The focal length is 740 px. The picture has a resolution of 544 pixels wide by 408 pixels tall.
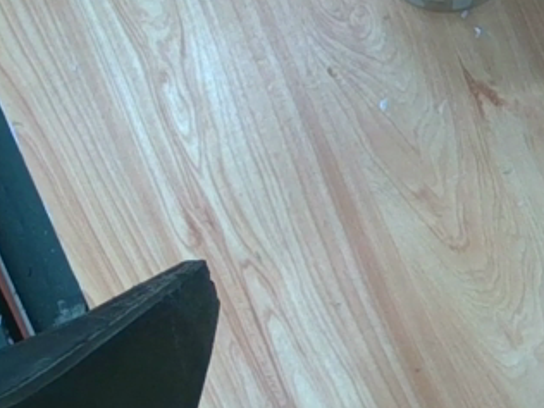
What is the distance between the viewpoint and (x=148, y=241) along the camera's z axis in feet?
1.167

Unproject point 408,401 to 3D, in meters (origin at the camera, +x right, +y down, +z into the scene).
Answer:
(0.062, 0.089, 0.330)

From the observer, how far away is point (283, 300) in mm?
343

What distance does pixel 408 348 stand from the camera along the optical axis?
0.330 metres

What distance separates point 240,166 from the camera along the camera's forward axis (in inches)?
13.62

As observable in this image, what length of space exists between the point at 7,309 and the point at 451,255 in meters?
0.207

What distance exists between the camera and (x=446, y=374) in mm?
326

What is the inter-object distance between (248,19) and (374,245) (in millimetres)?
117

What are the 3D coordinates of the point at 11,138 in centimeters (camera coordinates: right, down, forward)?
(-11.6, -3.0, 37.2)

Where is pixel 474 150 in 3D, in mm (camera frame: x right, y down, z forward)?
(91, -24, 322)

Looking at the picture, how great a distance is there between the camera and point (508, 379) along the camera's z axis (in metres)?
0.320

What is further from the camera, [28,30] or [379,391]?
[28,30]

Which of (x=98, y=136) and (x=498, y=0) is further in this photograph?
(x=98, y=136)

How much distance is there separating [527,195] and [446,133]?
0.150ft

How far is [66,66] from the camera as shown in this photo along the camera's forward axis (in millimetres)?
363

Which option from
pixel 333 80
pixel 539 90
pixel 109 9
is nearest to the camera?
pixel 539 90

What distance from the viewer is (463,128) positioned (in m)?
0.323

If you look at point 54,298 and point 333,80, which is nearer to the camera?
point 333,80

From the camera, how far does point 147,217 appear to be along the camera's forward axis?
0.356 m

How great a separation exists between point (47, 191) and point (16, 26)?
0.077 metres

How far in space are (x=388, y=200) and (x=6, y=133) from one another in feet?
0.587

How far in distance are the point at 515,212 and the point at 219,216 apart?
13.4 cm

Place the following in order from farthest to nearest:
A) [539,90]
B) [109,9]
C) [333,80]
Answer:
1. [109,9]
2. [333,80]
3. [539,90]
